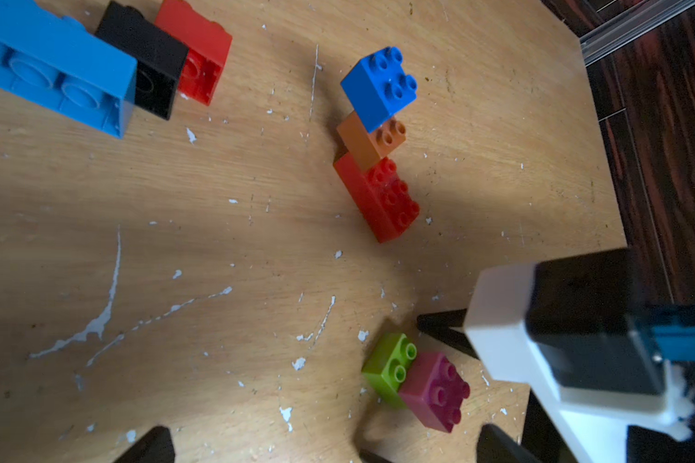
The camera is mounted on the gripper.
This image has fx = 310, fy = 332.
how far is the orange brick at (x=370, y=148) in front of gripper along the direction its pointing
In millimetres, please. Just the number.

137

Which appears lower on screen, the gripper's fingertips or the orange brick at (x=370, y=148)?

the gripper's fingertips

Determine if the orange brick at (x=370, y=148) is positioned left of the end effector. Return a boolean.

false

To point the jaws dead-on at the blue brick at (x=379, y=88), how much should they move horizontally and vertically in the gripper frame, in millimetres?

34 to the right; 91 up

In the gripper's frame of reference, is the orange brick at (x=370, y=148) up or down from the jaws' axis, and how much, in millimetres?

60 up

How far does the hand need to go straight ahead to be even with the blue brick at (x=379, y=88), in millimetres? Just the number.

130

